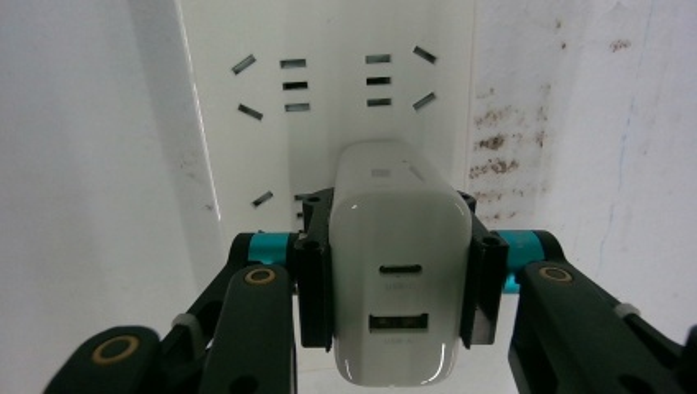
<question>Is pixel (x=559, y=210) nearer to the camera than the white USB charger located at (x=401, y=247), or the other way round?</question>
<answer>The white USB charger located at (x=401, y=247) is nearer the lens.</answer>
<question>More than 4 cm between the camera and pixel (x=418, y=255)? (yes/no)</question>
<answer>yes</answer>
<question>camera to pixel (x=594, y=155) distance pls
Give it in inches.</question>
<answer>That's 6.1 in.</answer>
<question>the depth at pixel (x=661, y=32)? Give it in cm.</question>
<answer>13.9 cm from the camera.</answer>
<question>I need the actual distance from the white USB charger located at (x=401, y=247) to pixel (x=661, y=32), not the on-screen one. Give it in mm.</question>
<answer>About 149 mm, straight-line.</answer>
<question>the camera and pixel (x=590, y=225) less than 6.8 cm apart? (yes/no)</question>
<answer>no</answer>
